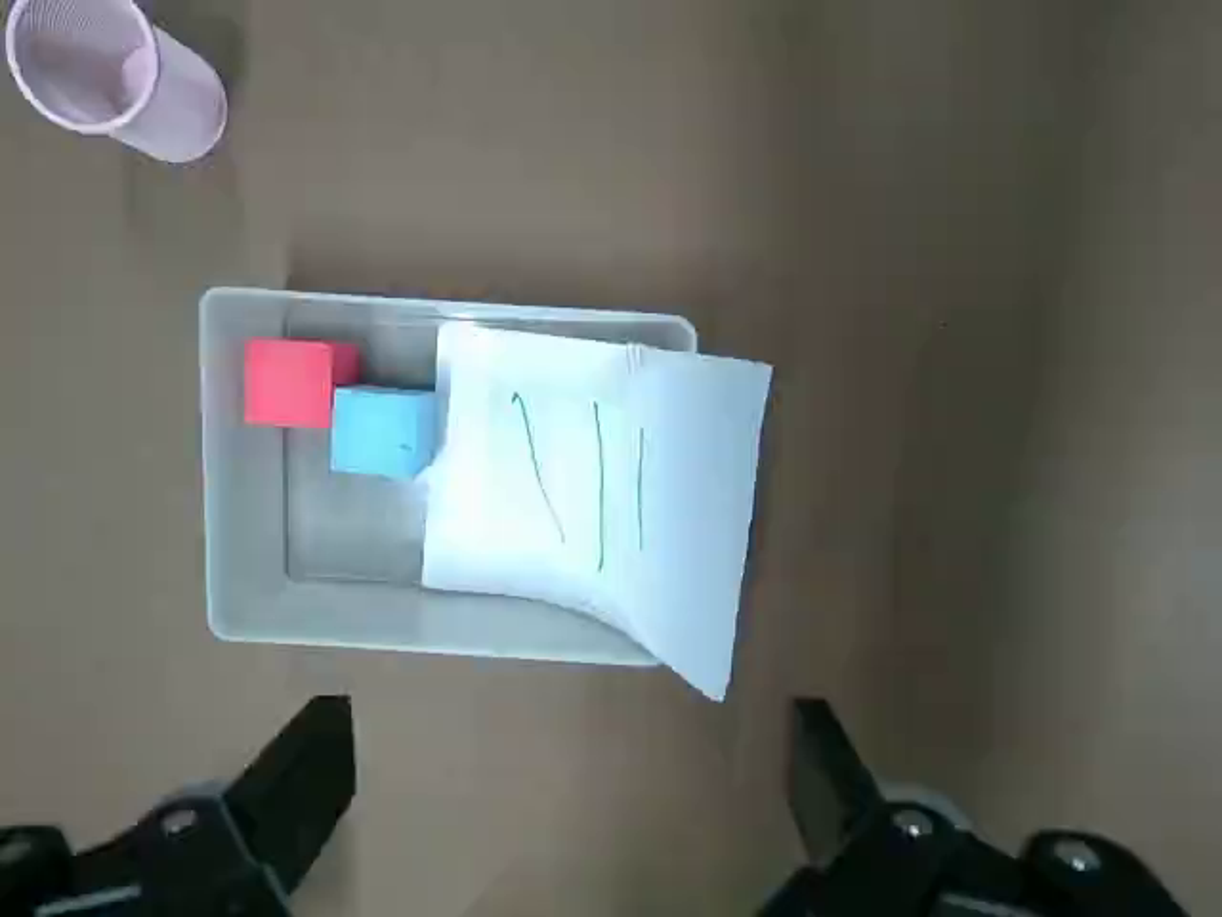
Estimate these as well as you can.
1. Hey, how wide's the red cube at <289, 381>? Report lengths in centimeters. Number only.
6.8
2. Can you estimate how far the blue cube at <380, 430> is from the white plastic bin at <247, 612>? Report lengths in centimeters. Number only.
16.6
